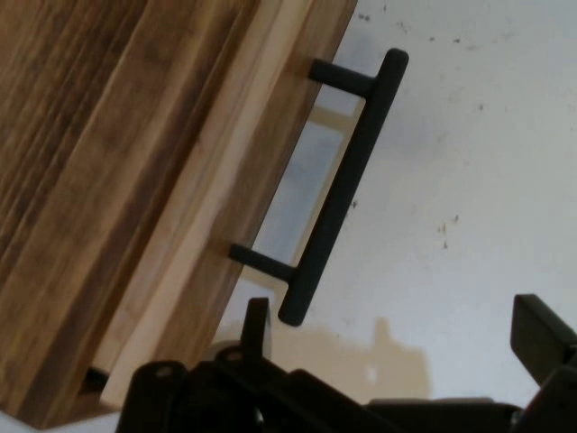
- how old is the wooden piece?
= Can't tell its age from the photo.
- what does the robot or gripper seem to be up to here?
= It looks like it's reaching for the black bar handle, probably to pull or push the wooden piece it's fixed to.
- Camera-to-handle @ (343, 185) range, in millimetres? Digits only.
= 323
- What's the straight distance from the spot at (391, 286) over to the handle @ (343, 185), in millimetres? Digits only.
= 95
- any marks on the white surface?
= Yes, it has small dark specks scattered over it.
